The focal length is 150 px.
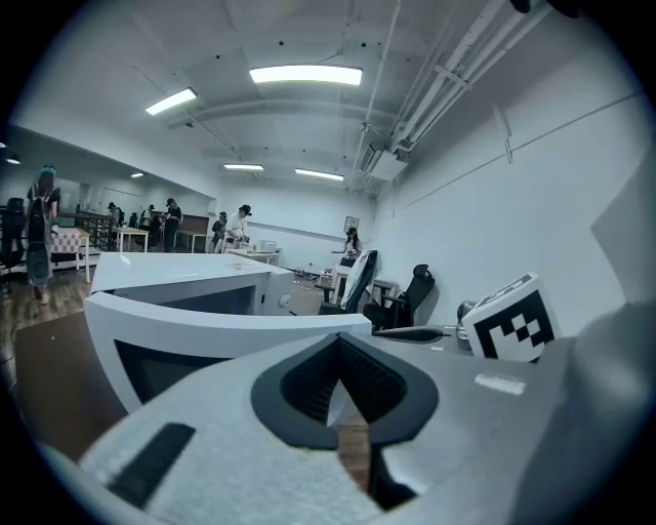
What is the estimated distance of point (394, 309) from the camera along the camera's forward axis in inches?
59.39

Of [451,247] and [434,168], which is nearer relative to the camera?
[451,247]

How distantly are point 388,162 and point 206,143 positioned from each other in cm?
496.6

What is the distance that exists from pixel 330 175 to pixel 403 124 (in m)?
2.20

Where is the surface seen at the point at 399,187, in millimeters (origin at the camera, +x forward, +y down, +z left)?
(3194, -1680, -1539)

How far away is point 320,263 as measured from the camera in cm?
522.6

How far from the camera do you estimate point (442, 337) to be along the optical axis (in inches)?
5.52

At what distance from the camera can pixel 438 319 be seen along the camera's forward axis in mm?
1428

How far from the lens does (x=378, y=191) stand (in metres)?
4.66

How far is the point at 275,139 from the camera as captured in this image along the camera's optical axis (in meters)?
3.17

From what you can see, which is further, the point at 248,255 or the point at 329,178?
the point at 329,178

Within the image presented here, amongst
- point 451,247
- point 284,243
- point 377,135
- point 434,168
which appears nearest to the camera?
point 451,247

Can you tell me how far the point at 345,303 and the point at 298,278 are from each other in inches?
122.38

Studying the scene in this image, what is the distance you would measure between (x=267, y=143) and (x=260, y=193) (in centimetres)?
196.3

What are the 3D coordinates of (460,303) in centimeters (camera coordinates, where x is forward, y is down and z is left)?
(118.1, 40.1, -120.8)

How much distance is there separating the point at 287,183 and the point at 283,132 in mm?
2125

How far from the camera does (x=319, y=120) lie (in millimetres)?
2401

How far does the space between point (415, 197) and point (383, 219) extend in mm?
1585

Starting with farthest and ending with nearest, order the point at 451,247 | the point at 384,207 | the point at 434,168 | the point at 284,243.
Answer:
the point at 284,243
the point at 384,207
the point at 434,168
the point at 451,247

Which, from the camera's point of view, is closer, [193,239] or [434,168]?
[434,168]

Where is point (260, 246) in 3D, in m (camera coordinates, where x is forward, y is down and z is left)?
(2.672, -0.251, 1.296)

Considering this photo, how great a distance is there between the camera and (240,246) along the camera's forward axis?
2738 millimetres

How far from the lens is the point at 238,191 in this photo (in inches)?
192.84
